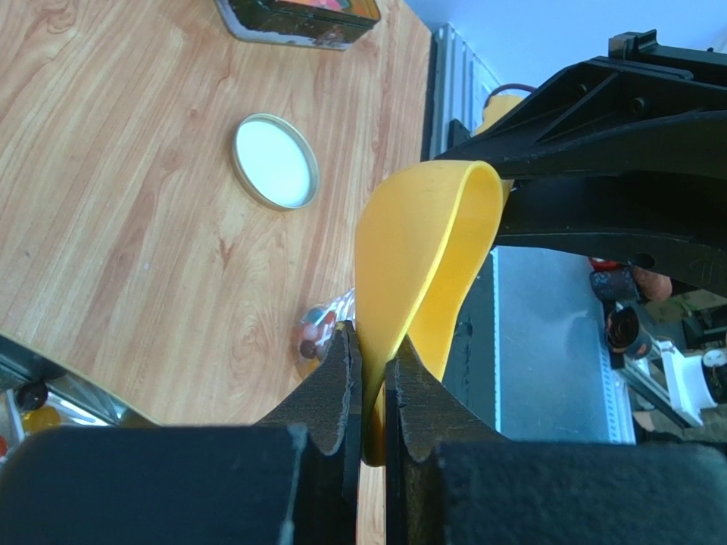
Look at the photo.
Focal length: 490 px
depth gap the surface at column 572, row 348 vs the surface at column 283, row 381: 400 millimetres.
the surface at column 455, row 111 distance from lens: 709 millimetres.
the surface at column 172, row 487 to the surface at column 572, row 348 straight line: 823 millimetres.
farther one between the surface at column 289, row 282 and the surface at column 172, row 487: The surface at column 289, row 282.
